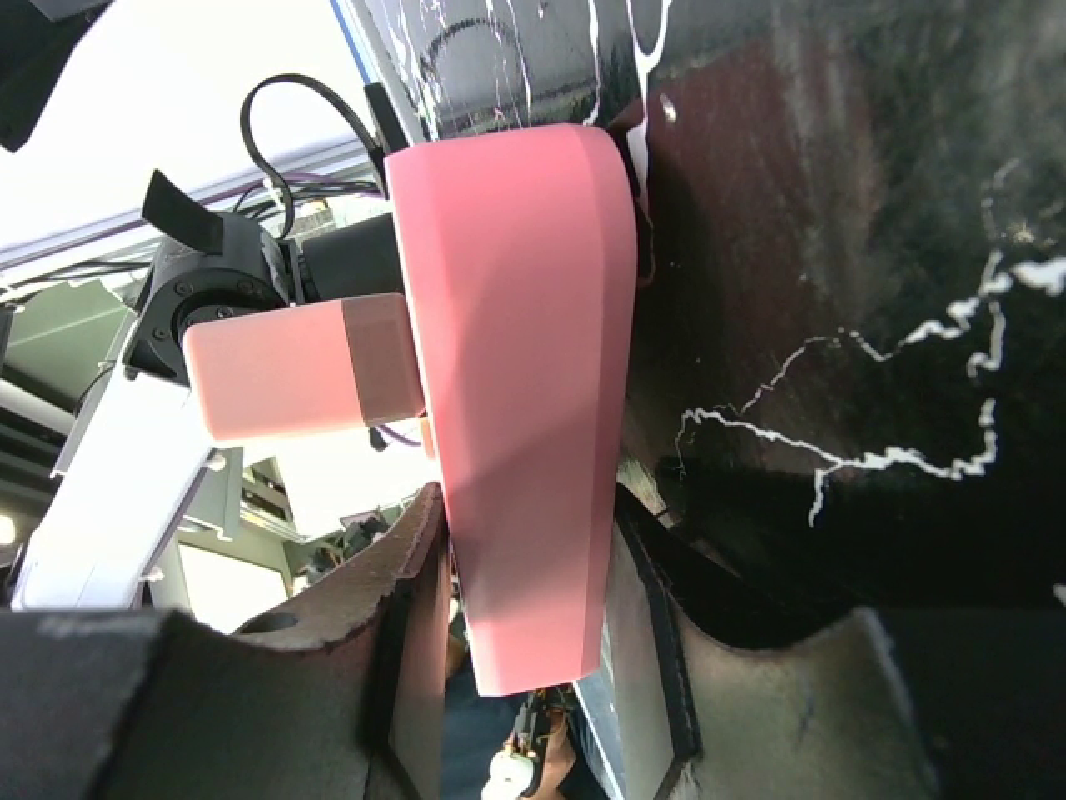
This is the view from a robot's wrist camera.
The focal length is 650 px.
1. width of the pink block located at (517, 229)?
I'd put it at 2.8 cm.
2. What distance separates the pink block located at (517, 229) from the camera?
7.9 cm or so.
